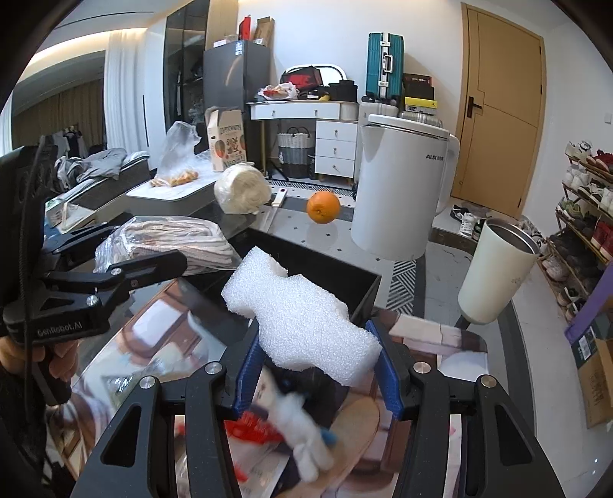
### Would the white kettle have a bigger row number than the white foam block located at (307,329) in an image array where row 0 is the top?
no

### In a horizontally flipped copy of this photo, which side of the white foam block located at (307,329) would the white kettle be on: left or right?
left

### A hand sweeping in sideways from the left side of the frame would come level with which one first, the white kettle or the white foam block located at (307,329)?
the white foam block

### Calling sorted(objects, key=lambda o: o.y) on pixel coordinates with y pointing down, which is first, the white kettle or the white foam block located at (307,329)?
the white kettle

